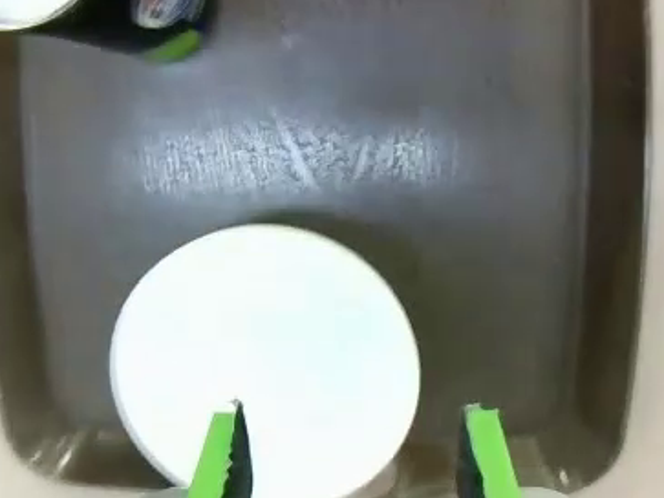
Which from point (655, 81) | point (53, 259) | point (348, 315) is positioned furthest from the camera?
point (53, 259)

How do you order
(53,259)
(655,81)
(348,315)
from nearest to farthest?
(348,315) < (655,81) < (53,259)

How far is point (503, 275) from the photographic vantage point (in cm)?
28.0

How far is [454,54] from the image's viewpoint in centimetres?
26.3

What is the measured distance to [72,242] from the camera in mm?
290

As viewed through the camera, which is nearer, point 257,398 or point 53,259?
point 257,398

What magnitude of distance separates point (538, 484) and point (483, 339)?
0.073 metres

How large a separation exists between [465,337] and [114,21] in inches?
7.61

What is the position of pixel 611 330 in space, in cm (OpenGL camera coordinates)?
(12.2, -3.5, -27.0)

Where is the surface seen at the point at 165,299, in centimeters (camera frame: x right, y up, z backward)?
(-5.9, -1.8, -23.1)

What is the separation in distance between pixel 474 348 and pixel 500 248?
4.7 centimetres

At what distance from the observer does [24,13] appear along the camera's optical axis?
0.503ft

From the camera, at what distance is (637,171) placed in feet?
0.829

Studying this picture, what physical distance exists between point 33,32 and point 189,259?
96 mm

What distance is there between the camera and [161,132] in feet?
0.909

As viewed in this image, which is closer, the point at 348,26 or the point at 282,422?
the point at 282,422

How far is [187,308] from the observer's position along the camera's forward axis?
231 millimetres

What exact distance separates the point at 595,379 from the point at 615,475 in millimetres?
63

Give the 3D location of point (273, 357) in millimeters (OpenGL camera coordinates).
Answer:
(-21, -39, -233)

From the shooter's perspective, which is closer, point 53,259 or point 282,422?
point 282,422

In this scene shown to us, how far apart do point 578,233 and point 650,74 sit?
2.96 inches

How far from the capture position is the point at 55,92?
27.7 centimetres

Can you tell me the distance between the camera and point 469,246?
10.97 inches
